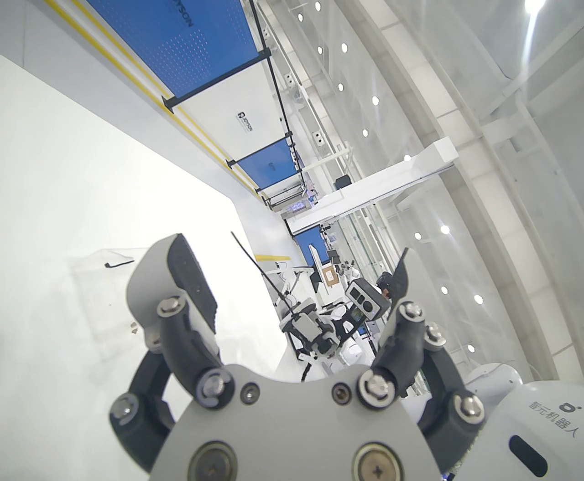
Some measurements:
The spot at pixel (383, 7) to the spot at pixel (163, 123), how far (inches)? That's roughly 246.9 inches.
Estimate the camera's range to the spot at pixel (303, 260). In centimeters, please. Close to 568.1 centimeters.
